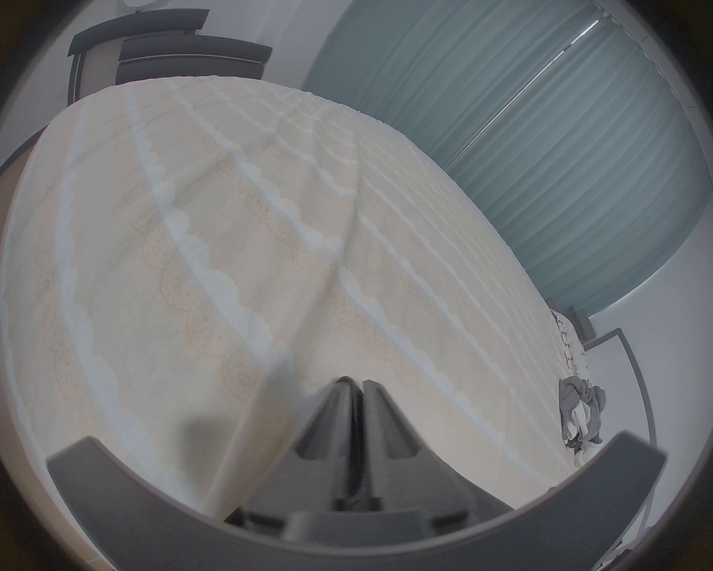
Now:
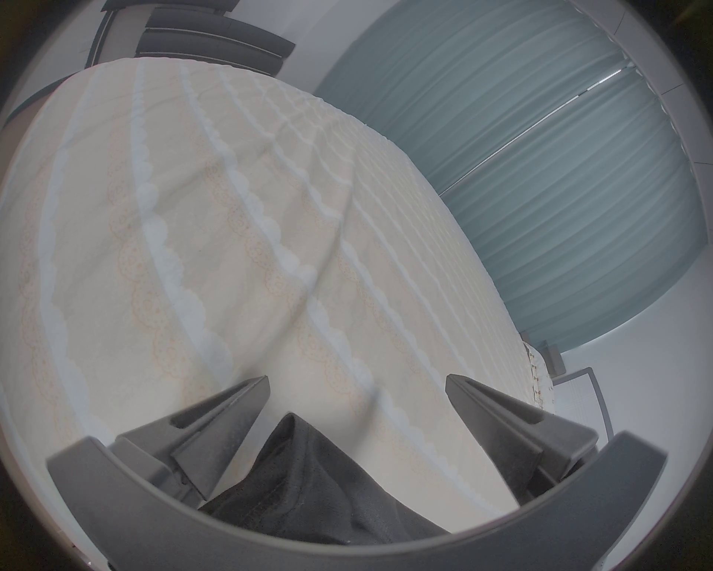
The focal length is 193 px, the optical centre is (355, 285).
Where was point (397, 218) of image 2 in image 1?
[408, 192]
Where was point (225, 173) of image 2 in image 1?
[236, 166]
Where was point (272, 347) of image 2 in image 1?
[309, 317]
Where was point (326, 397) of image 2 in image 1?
[369, 364]
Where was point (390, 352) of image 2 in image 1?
[425, 317]
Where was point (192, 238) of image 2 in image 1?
[214, 224]
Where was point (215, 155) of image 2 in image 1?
[223, 151]
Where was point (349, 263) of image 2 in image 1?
[370, 235]
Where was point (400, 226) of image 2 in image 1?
[412, 200]
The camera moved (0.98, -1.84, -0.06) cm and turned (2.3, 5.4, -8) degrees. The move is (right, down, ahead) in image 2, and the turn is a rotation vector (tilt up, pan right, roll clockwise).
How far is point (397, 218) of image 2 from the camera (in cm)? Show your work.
Same point in image 1: (408, 192)
Lens distortion: too large to triangulate
Depth by eye: about 33.5 cm
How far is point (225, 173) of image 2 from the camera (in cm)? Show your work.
Same point in image 1: (236, 166)
Lens distortion: too large to triangulate
Depth by eye: about 13.2 cm
